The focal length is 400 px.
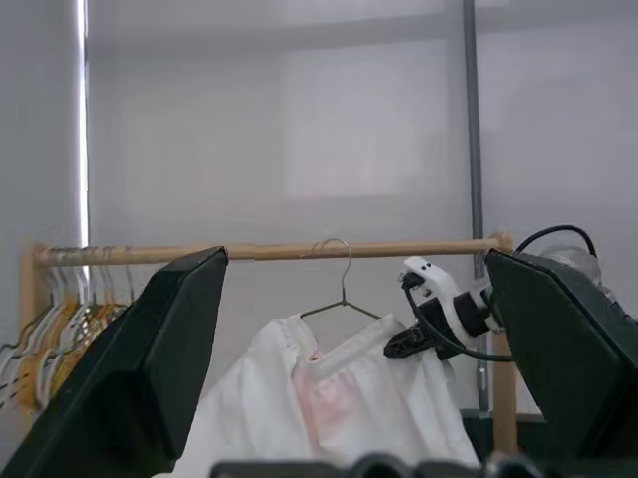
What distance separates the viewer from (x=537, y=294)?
0.083 m

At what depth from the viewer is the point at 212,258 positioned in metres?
0.092

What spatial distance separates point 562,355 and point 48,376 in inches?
23.37

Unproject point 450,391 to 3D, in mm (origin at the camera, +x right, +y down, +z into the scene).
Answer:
(137, 159, 409)

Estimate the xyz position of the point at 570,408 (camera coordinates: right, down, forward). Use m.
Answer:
(0.046, 0.031, 0.072)

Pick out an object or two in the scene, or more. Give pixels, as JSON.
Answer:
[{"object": "wire hanger", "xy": [345, 289]}]

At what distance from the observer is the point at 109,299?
25.49 inches

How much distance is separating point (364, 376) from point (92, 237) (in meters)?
0.775

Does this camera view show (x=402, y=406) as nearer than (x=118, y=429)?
No

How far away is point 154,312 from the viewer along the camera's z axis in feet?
0.225

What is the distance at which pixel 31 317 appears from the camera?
60.8 cm

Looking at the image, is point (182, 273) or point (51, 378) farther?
point (51, 378)

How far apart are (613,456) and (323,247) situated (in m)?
0.638

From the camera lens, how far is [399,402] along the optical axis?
16.19 inches

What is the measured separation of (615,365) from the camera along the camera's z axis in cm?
6.1

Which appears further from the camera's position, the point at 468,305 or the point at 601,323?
the point at 468,305

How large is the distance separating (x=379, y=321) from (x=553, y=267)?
1.313ft

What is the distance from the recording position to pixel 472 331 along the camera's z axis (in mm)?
385
